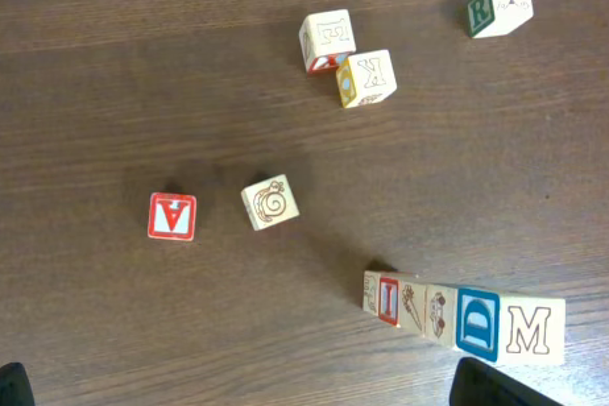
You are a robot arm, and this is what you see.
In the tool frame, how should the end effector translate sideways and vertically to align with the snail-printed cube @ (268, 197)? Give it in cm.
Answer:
right by 1.7; down by 3.5
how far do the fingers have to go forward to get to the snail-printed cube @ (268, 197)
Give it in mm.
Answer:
204
